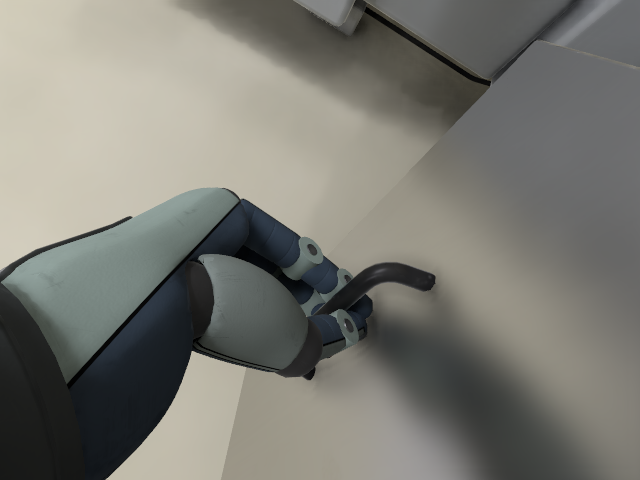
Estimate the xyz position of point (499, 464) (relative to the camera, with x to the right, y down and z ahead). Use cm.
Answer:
(4.2, 5.3, 8.1)

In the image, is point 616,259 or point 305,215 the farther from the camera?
point 305,215

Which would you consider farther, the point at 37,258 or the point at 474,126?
the point at 474,126

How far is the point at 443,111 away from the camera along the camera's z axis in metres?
0.592

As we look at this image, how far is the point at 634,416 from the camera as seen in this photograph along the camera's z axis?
6.5 centimetres

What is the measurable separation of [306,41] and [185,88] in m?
0.211

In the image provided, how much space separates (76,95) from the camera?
384mm

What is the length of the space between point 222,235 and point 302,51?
510mm

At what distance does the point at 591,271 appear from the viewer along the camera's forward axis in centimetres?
8.5

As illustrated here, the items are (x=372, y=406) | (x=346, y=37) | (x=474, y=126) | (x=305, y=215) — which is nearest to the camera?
(x=372, y=406)

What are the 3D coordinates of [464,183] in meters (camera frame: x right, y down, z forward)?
(0.061, -0.024, 0.146)

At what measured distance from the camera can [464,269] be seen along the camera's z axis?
12.1 cm

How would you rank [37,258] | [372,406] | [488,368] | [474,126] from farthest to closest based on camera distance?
[474,126] → [372,406] → [488,368] → [37,258]

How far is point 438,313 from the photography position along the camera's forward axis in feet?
0.397

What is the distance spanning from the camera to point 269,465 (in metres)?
0.163

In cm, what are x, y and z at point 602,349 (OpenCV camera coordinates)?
(6.2, 2.4, 7.5)

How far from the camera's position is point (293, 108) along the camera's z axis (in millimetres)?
483

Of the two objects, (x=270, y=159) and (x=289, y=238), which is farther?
(x=270, y=159)

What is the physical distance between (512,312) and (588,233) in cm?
2.8

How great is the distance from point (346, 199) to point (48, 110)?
0.353m

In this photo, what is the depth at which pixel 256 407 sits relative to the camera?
0.680 feet

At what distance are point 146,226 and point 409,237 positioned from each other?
0.115m

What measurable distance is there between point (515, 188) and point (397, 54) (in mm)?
566
